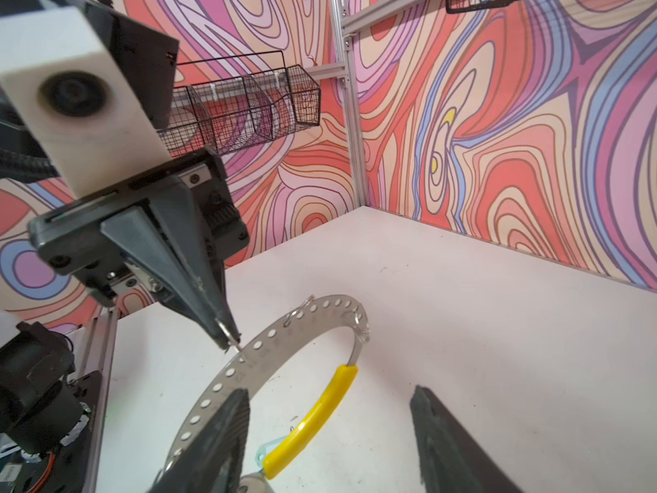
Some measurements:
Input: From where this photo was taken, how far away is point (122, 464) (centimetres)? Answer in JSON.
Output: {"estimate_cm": 32.4}
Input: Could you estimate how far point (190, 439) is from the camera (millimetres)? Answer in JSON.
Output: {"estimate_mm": 112}
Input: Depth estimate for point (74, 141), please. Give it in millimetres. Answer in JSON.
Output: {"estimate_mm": 108}
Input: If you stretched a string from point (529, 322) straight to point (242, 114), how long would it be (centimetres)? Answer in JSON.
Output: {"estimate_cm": 67.4}
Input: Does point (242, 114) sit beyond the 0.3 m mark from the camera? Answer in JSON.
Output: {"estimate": true}
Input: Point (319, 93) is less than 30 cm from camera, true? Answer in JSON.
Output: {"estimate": false}
